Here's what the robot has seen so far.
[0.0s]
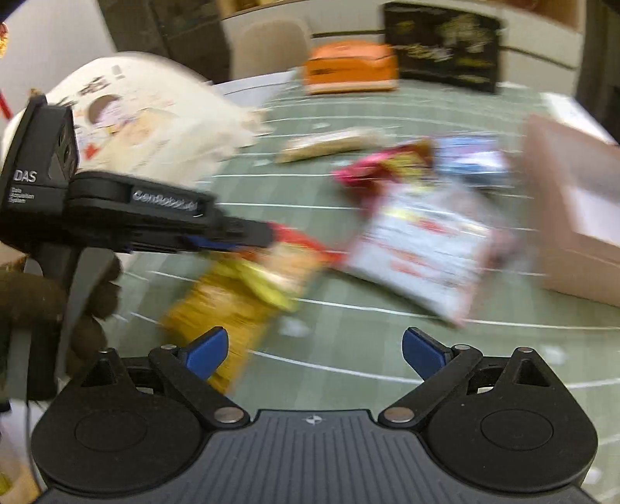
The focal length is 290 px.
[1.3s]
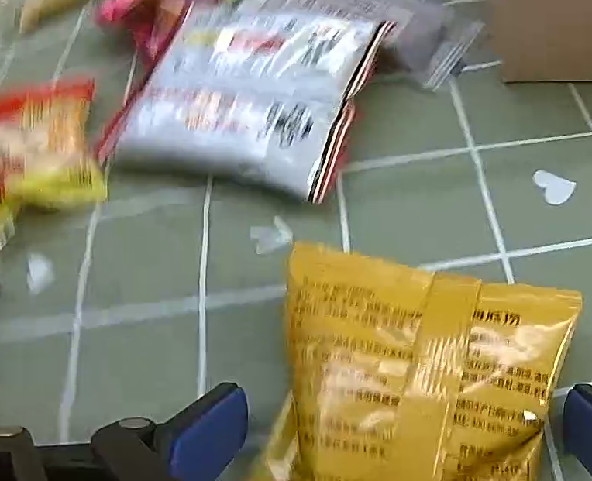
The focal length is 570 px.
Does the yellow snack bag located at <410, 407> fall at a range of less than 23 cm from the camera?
yes

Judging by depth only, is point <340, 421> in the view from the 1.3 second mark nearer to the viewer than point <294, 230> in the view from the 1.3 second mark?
yes

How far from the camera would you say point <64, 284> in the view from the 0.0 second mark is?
12.3 cm.

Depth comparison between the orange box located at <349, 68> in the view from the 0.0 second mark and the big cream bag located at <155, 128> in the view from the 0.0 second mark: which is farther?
The orange box, by depth.

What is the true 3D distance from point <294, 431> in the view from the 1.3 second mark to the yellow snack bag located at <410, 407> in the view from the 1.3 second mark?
That's roughly 3.0 cm.

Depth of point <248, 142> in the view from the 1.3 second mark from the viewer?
Close to 21.2 cm.

